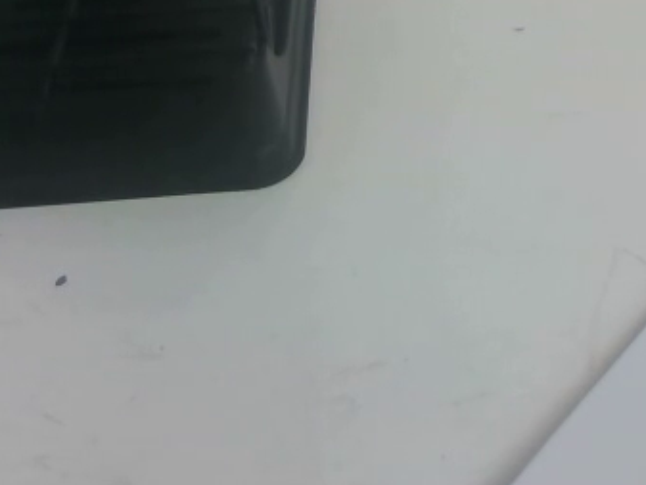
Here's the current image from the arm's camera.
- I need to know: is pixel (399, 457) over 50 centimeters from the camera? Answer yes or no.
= no
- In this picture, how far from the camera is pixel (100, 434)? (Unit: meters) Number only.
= 0.298
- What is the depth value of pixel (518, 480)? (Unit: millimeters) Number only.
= 269
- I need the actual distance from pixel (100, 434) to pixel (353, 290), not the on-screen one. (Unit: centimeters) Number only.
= 8.1
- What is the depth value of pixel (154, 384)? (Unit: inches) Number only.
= 12.2
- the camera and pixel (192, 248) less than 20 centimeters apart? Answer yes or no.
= no
